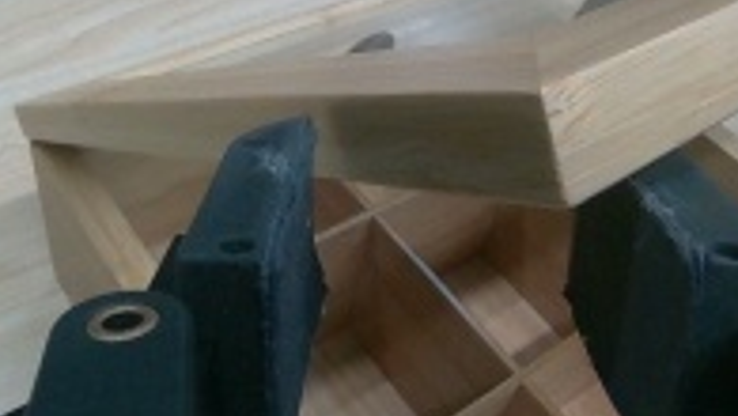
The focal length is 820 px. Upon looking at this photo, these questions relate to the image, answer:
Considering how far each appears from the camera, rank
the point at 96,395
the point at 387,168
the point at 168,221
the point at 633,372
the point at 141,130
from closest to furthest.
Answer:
the point at 96,395
the point at 633,372
the point at 387,168
the point at 141,130
the point at 168,221

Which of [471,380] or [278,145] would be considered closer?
[278,145]

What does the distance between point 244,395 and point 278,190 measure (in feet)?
0.069

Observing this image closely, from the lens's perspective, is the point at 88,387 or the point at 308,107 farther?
the point at 308,107

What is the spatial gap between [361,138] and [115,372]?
0.051m

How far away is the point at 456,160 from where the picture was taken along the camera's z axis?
0.307 ft

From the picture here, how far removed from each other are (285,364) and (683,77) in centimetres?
5.4

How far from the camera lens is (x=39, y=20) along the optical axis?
411mm

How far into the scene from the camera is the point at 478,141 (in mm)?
89

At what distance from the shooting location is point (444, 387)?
0.269 metres

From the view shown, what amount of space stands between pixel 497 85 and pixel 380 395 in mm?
224

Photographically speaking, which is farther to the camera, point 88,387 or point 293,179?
point 293,179

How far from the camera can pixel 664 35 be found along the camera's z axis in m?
0.088

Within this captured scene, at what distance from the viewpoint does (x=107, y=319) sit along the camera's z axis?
7.2 cm

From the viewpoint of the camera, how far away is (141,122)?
0.190m

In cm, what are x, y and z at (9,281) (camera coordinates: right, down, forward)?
(-13.6, 2.8, 31.1)

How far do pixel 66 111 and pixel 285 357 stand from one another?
6.66 inches

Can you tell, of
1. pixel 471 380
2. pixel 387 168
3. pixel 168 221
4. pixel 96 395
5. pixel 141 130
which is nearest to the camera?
pixel 96 395

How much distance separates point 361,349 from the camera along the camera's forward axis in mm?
307

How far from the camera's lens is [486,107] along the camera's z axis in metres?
0.086

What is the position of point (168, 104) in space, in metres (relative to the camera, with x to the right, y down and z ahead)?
(-0.043, -0.022, 0.175)

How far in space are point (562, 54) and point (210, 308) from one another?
0.047 m

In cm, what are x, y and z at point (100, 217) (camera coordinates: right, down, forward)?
(-8.0, 0.3, 24.5)
